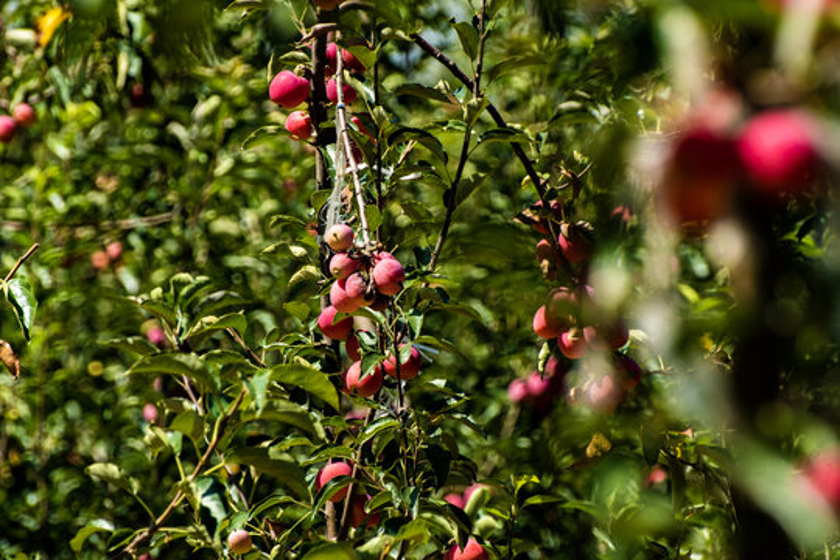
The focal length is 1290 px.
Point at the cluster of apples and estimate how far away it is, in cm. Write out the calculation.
Location: (360, 294)
Endpoints: (346, 224), (375, 394)
Size in pixels = √((375 − 346)² + (394 − 224)²) = 172 px
Real size ≈ 23.0 cm
Depth = focal length × real size ÷ size in pixels = 1290 × 23.0 ÷ 172 = 172.5 cm
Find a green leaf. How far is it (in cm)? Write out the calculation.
Location: (176, 367)
Endpoints: (134, 363), (217, 381)
Size in pixels = √((217 − 134)² + (381 − 363)²) = 85 px
Real size ≈ 10.4 cm
Depth = focal length × real size ÷ size in pixels = 1290 × 10.4 ÷ 85 = 157.8 cm
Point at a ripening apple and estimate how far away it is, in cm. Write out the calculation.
Location: (780, 151)
Endpoints: (775, 109), (786, 193)
Size in pixels = √((786 − 775)² + (193 − 109)²) = 85 px
Real size ≈ 6.3 cm
Depth = focal length × real size ÷ size in pixels = 1290 × 6.3 ÷ 85 = 95.6 cm
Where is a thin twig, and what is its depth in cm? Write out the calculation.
Location: (347, 145)
Endpoints: (336, 35), (366, 246)
Size in pixels = √((366 − 336)² + (246 − 35)²) = 213 px
Real size ≈ 29.7 cm
Depth = focal length × real size ÷ size in pixels = 1290 × 29.7 ÷ 213 = 179.9 cm
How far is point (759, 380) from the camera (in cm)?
91.7
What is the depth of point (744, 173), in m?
0.981
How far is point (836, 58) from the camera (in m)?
0.948
